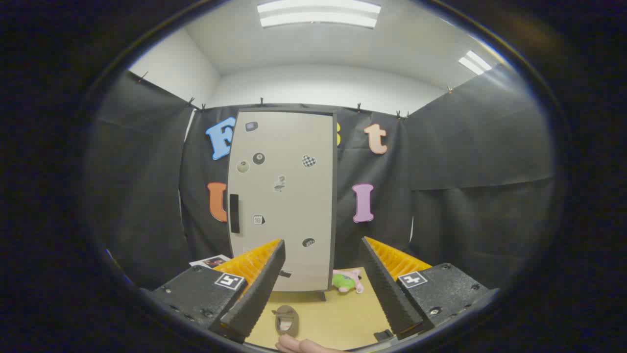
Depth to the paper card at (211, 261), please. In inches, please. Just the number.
26.2
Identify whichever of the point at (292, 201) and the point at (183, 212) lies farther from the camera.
point at (183, 212)
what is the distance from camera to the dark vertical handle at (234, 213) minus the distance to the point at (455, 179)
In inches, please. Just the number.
-7.9
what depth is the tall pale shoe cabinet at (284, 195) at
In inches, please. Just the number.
21.2
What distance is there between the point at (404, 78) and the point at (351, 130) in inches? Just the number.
82.1
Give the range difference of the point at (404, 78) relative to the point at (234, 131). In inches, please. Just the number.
52.0
